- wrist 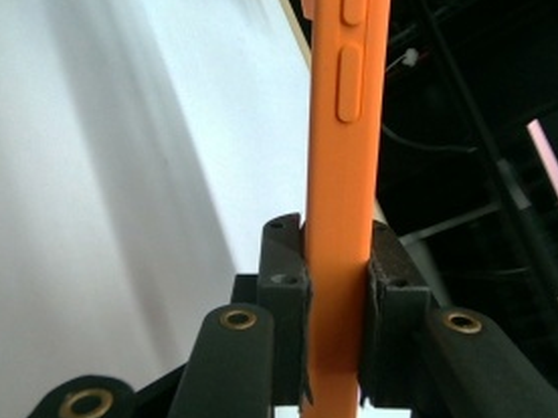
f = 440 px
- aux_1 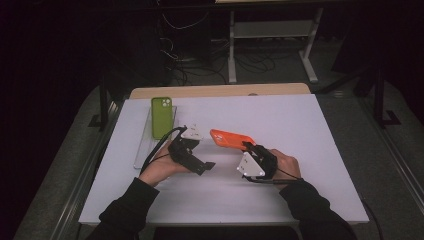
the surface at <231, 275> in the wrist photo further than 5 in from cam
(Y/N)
Y
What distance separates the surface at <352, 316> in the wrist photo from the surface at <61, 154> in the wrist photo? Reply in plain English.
Somewhere around 5.2 in.
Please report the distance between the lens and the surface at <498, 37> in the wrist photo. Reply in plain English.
54.0 in or so.
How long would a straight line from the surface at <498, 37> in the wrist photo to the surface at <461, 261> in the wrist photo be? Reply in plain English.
Estimated: 31.5 in.
